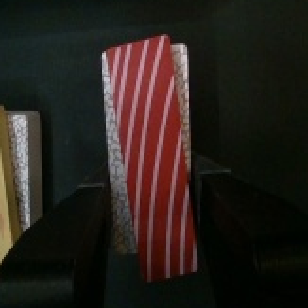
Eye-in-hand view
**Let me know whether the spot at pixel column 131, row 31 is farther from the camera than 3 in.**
Yes

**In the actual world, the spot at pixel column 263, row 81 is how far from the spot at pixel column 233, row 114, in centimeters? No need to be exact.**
2 cm

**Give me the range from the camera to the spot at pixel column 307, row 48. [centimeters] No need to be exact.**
16 cm

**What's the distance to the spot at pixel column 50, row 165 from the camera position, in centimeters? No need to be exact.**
17 cm

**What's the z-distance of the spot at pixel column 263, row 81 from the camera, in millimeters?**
163 mm

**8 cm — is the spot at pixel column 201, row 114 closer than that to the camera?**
No

